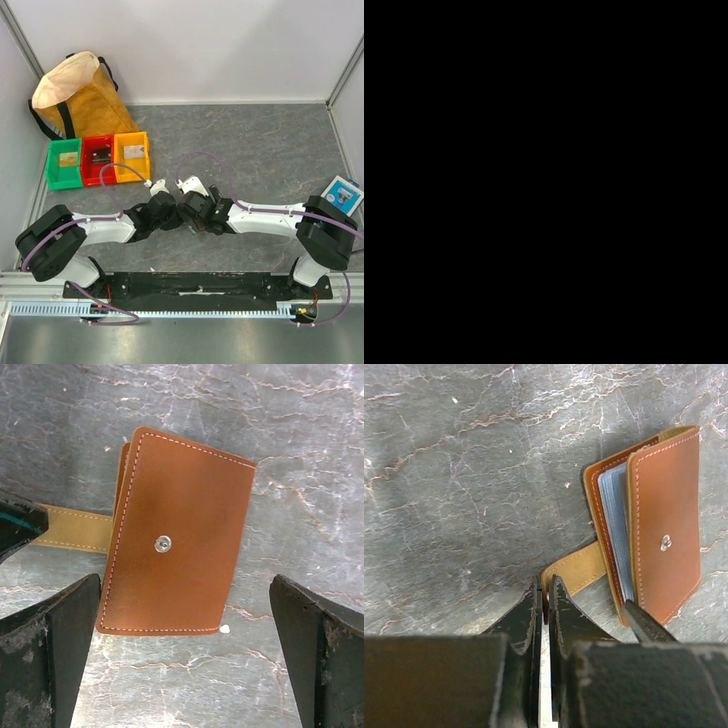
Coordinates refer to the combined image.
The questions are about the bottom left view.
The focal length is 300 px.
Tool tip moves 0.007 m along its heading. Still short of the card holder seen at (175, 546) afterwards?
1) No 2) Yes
2
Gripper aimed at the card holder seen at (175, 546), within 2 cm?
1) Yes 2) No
1
